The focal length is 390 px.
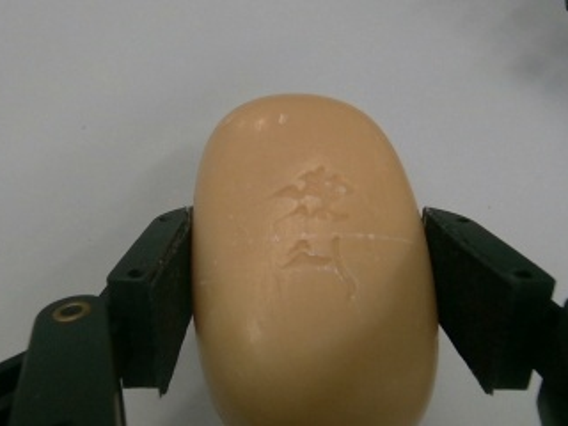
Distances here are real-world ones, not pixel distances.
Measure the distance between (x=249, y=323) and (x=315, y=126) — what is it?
0.049m

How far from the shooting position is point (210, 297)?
0.080 m

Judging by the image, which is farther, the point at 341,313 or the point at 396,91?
the point at 396,91

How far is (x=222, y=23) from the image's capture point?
0.624 feet

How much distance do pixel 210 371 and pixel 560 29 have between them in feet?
0.812

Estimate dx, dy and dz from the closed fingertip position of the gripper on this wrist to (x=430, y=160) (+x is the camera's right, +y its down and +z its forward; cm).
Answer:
(5.7, -3.0, 5.2)

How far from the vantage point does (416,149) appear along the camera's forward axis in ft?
0.548

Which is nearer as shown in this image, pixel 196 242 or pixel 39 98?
pixel 196 242

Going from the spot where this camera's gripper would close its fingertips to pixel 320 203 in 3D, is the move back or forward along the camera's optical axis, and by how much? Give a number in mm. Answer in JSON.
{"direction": "back", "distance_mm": 30}

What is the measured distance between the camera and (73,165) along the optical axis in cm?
14.8

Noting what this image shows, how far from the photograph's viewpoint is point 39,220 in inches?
5.40

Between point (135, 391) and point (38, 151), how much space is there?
3.98 inches

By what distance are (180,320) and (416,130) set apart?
0.134 metres

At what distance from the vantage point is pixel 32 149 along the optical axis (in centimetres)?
15.0

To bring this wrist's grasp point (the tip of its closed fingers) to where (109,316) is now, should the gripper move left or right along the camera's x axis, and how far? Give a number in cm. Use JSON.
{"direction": "left", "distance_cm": 3.5}

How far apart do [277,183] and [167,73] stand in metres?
0.116

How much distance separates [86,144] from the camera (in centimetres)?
15.3

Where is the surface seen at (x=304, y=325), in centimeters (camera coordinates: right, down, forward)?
(0.4, 2.2, 7.4)

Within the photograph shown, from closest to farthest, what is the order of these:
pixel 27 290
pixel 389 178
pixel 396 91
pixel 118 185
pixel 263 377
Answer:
pixel 263 377 → pixel 389 178 → pixel 27 290 → pixel 118 185 → pixel 396 91

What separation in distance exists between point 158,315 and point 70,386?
0.022 m

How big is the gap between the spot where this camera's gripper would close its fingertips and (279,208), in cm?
3.2

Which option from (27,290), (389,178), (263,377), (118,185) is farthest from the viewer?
(118,185)

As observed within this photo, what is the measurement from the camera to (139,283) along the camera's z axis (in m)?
0.066

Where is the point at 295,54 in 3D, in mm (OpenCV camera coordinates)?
(5, -76, 186)

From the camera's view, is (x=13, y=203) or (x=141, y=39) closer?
(x=13, y=203)

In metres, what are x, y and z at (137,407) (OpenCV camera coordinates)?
(-0.044, 0.059, 0.114)

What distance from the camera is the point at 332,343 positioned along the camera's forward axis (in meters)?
0.074
